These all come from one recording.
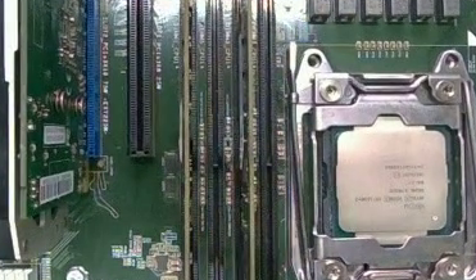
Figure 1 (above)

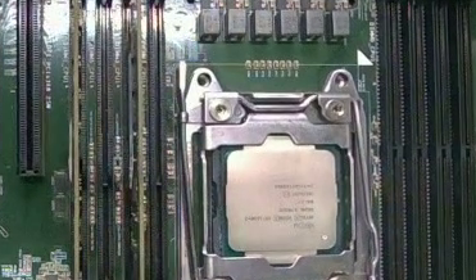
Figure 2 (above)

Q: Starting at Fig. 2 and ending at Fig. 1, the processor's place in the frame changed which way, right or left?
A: Right.
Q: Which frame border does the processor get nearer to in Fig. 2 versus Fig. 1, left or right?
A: Left.
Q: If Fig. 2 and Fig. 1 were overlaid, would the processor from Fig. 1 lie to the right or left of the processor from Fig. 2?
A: Right.
